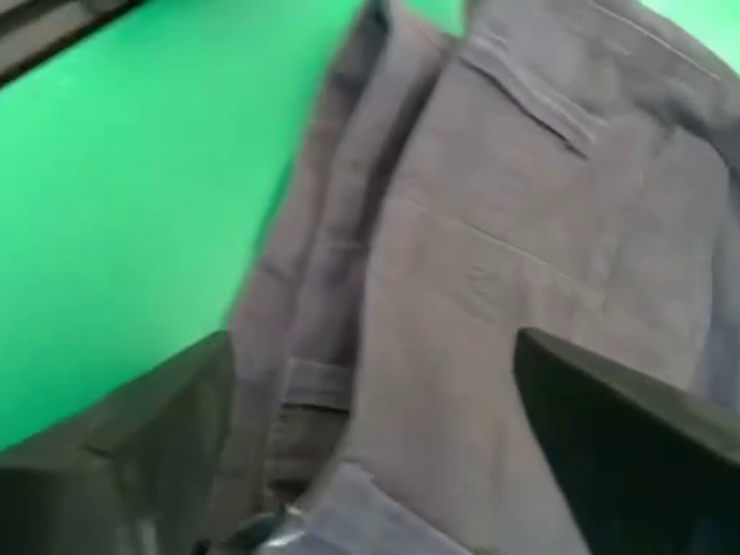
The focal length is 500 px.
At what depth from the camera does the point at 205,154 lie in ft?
0.506

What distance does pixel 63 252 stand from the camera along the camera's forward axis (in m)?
0.131

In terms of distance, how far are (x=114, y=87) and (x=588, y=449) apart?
0.153 meters

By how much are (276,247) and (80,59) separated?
8.1 centimetres

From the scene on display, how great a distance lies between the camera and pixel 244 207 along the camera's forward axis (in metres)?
0.158

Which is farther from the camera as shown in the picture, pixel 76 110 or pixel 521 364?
pixel 76 110

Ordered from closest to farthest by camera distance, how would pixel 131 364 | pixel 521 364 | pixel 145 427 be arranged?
pixel 145 427 < pixel 521 364 < pixel 131 364

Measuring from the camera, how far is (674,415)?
0.072m

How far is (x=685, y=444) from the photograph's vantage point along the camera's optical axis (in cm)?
6.6

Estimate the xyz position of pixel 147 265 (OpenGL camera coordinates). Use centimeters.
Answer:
(-6.5, 0.3, -14.0)

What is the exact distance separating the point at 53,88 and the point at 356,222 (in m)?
0.100

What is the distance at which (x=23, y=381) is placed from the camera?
120 mm

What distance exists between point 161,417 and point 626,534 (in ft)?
0.231

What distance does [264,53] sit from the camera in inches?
6.71

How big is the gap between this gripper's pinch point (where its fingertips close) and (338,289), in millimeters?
55

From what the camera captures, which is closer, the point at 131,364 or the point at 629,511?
the point at 629,511

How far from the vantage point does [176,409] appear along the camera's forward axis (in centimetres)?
7.2

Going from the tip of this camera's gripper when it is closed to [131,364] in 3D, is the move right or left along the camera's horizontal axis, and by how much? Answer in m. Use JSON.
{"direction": "left", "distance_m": 0.066}

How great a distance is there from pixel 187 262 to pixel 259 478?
6.5cm

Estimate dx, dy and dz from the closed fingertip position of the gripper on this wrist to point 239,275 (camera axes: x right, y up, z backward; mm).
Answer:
(-40, 19, -44)

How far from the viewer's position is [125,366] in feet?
0.437

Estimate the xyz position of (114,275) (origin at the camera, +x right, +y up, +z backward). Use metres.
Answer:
(-0.072, 0.001, -0.136)

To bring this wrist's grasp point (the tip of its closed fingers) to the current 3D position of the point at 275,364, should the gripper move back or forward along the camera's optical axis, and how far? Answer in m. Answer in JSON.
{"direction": "forward", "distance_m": 0.039}

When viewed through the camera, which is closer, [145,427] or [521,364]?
[145,427]

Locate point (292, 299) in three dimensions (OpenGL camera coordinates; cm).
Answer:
(-2.5, -0.7, -15.9)

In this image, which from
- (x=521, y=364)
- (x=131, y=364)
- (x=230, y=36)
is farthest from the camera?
(x=230, y=36)

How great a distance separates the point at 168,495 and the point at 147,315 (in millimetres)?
78
